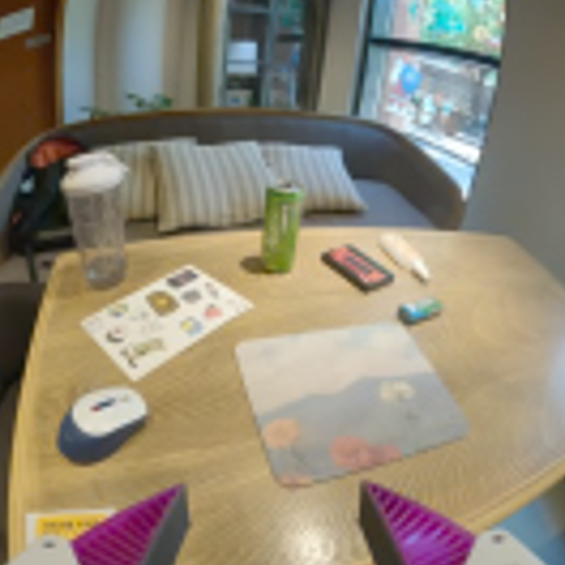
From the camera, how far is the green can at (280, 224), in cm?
59.1 cm
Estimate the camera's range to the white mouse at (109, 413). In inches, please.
13.6 in
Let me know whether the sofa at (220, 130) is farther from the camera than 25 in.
yes
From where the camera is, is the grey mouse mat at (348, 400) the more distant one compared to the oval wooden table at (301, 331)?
no
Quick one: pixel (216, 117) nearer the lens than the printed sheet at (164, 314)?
no
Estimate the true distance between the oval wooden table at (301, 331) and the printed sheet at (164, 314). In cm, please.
20.0 cm
